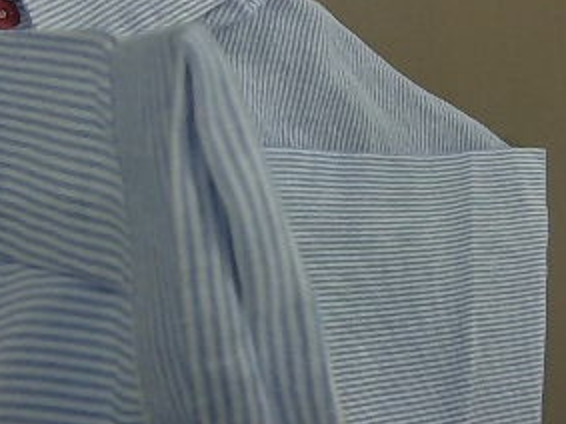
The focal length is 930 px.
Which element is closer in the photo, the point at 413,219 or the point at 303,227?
the point at 303,227

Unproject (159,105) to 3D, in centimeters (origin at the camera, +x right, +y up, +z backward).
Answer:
(-2.7, 2.4, -20.4)

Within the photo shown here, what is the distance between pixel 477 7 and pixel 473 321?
164 mm

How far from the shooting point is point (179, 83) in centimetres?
20.0

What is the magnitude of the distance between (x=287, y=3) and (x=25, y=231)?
169mm

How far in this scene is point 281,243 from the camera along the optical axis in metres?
0.19

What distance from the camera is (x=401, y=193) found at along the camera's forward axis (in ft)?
1.34

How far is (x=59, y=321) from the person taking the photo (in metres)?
0.25

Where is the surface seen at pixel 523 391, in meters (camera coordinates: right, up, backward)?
(0.105, -0.078, -0.414)

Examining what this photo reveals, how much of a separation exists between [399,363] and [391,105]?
4.51 inches

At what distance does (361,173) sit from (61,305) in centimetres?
17.4

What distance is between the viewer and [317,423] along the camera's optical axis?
0.588 feet

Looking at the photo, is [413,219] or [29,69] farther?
[413,219]

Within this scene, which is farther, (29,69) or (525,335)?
(525,335)

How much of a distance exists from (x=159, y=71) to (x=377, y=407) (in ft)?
0.69

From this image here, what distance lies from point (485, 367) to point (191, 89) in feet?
0.83

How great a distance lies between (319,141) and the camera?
0.39m

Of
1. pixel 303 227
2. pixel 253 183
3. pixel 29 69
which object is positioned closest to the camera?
pixel 253 183

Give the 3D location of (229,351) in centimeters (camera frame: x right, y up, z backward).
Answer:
(-1.1, -2.7, -18.5)

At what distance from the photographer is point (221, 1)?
1.154 ft

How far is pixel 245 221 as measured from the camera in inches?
7.41

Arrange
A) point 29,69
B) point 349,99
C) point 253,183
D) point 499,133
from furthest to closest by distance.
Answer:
point 499,133, point 349,99, point 29,69, point 253,183

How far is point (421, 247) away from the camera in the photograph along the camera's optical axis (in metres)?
0.41
